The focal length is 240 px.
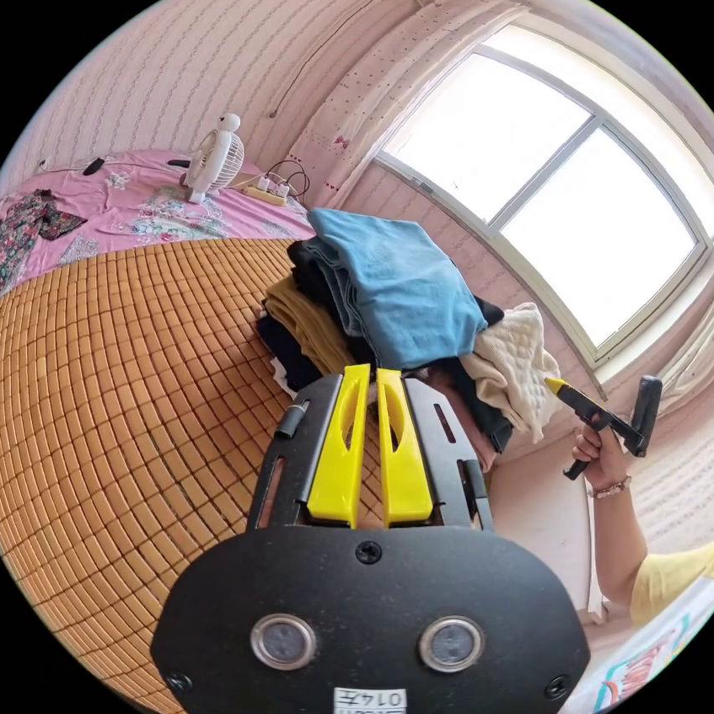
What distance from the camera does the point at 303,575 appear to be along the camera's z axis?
39 millimetres

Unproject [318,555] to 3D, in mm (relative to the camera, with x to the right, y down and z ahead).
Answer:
(-10, 46, 43)

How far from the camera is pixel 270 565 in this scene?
4.0 cm

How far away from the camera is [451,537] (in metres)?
0.04

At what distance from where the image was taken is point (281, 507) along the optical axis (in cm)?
5.9

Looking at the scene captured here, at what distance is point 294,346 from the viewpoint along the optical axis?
0.47 meters

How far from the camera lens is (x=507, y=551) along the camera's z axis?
0.125 ft

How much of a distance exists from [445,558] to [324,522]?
35 millimetres

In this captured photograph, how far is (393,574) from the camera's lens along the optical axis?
38 millimetres

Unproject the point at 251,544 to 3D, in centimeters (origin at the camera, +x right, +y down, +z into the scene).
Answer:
(-2.8, 4.6, 4.5)

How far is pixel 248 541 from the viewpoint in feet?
0.15

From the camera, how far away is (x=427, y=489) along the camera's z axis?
6.3 centimetres

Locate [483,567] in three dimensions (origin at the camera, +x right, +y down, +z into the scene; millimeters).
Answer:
(28, 49, 36)
